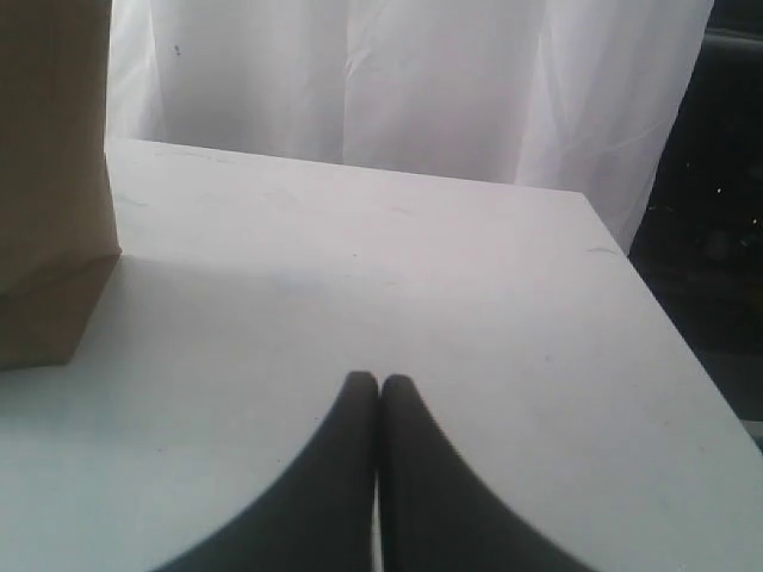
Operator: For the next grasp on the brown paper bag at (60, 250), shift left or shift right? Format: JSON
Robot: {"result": "left"}
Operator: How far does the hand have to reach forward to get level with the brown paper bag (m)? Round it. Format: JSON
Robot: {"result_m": 0.25}
